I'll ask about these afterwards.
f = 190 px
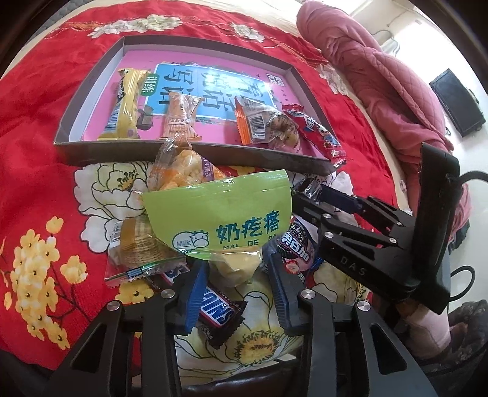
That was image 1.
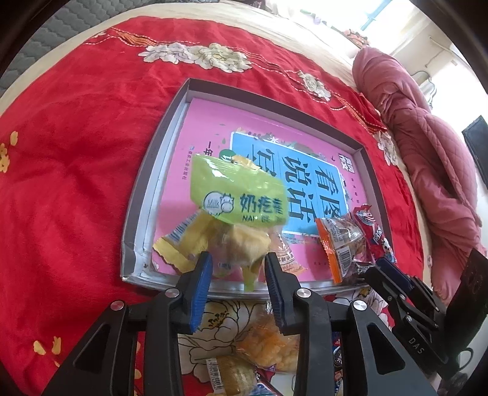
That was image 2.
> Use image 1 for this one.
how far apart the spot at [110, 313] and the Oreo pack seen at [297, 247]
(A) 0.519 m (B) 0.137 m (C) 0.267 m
B
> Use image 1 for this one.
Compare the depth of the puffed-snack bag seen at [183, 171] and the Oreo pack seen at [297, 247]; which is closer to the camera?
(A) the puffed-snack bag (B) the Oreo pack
A
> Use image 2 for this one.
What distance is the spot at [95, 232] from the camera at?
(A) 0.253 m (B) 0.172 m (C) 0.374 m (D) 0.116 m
D
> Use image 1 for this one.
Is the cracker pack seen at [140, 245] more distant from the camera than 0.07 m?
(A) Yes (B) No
A
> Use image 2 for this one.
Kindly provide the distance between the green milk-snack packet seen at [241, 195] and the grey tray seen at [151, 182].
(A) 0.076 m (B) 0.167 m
A
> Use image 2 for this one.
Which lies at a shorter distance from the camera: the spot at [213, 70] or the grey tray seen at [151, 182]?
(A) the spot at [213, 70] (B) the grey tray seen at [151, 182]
B
